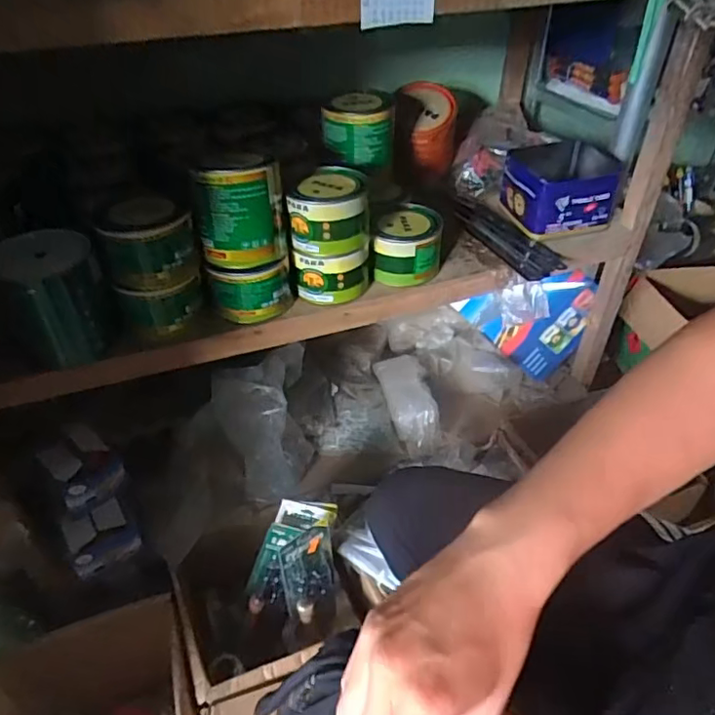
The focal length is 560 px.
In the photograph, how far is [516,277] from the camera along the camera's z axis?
2.588 ft

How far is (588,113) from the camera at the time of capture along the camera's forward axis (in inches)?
38.11

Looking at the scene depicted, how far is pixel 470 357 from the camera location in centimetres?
109.7

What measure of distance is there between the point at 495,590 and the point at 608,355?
955 millimetres

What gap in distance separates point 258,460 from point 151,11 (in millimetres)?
600

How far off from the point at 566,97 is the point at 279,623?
102.6 centimetres

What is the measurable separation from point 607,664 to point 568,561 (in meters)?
0.176

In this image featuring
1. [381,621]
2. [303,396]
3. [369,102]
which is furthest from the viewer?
[303,396]

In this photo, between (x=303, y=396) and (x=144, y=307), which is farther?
(x=303, y=396)

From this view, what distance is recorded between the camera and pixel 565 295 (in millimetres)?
1039

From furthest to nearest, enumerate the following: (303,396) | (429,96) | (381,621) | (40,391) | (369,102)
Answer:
1. (303,396)
2. (429,96)
3. (369,102)
4. (40,391)
5. (381,621)

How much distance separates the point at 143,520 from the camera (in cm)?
87.3

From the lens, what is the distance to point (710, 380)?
32.8 centimetres

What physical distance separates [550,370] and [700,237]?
424mm

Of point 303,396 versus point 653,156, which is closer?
point 653,156

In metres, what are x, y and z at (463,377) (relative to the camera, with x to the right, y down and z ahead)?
(0.207, 0.040, 1.087)

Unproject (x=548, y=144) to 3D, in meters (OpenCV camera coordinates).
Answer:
(0.305, -0.339, 0.892)

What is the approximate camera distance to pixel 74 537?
30.09 inches

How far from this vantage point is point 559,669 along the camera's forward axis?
0.409 metres

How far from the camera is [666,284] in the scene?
1.083 meters

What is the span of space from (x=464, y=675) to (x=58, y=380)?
564 mm

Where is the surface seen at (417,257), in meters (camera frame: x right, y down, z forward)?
(0.078, -0.130, 0.723)
